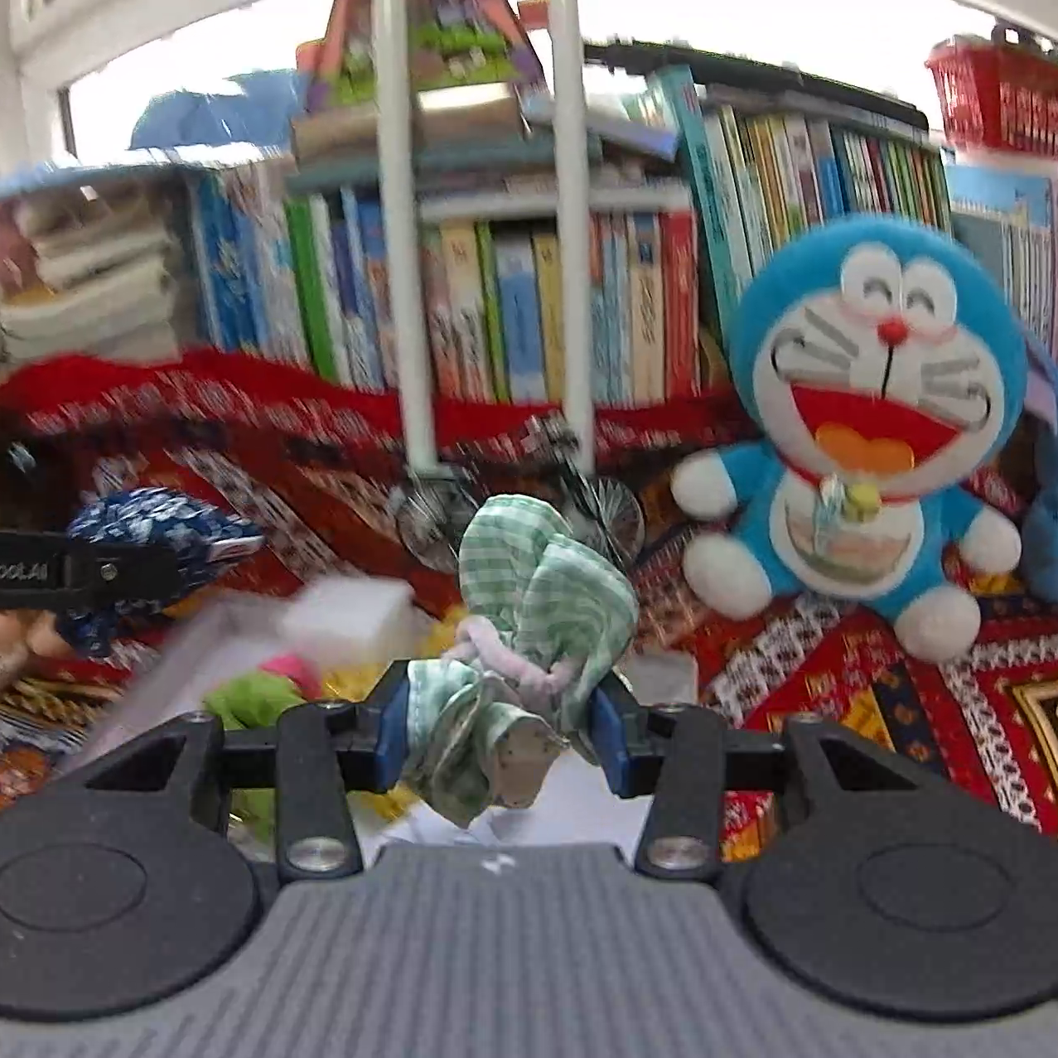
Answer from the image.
Horizontal position check: is the white box at column 340, row 622 right or left of the blue cat plush in the image?
Answer:
left
Quick check: is the white box at column 340, row 622 too wide for fingers that open to 13 centimeters?
Answer:
no
With respect to the picture, does the blue cat plush head down or up to reach the white box at column 340, row 622?
Answer:
down
In terms of the image's left and right, which way does the blue cat plush go to reach the green checked pouch?
Answer:
left
The green checked pouch is where the blue cat plush needs to go. Does it have to move closer to the camera or farther from the camera?
Answer:
closer
